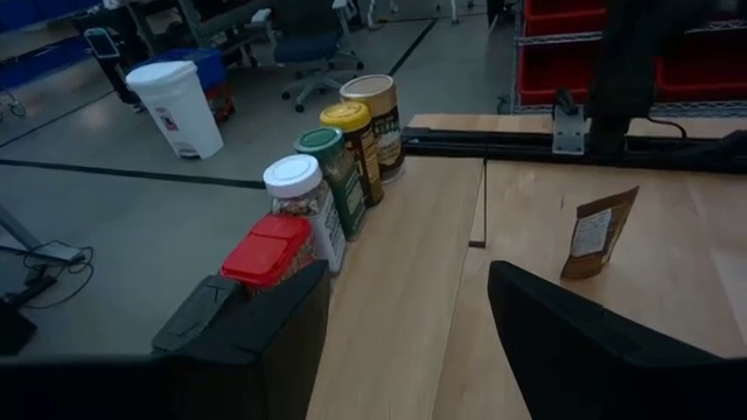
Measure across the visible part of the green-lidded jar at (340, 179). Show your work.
True span ≈ 10.3 cm
Endpoints: (312, 130), (363, 219)
Span in pixels = sqrt((363 - 312)^2 + (219 - 130)^2) = 103 px
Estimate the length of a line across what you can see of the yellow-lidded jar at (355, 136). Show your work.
True span ≈ 9.4 cm
Endpoints: (338, 104), (381, 183)
Span in pixels = sqrt((381 - 338)^2 + (183 - 104)^2) = 90 px
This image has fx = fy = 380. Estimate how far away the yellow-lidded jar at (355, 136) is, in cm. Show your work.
Depth = focal length * true span / span in pixels = 380 * 9.4 / 90 = 39.7 cm
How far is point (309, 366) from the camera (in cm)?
8.7
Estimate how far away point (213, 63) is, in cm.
283.7
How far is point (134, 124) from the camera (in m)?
3.443
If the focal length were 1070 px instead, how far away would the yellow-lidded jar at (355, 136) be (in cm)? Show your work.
Depth = focal length * true span / span in pixels = 1070 * 9.4 / 90 = 111.8 cm
